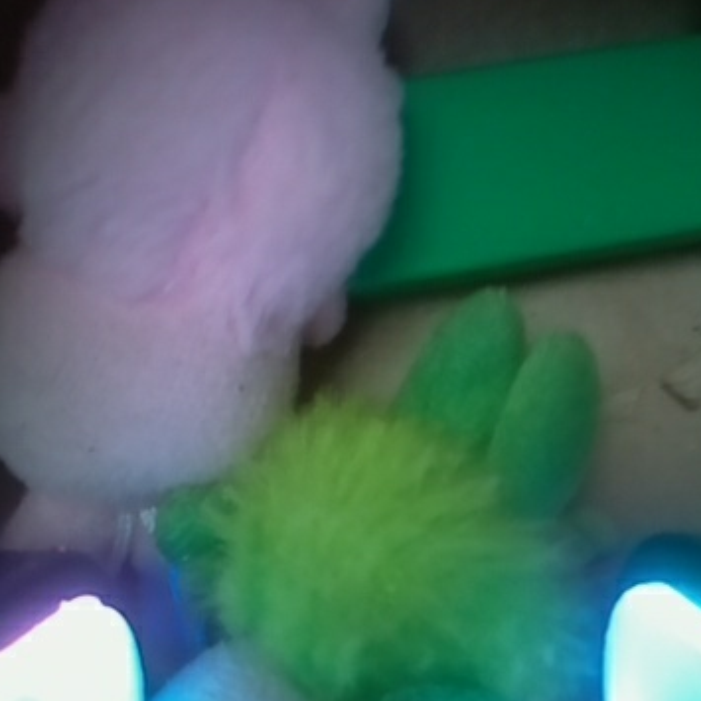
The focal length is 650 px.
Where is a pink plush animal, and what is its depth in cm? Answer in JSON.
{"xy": [188, 149], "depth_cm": 6.6}
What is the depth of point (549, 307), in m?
0.106
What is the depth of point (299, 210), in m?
0.070
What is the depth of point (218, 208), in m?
0.067
